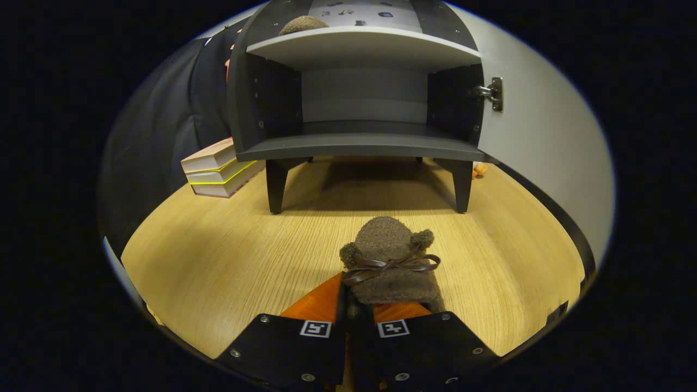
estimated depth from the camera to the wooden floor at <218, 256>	7.0 inches
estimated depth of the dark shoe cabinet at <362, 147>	7.0 inches
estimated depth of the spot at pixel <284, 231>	9.0 inches
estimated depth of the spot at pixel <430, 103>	13.1 inches
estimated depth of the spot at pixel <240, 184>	13.3 inches
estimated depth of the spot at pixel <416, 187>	13.1 inches
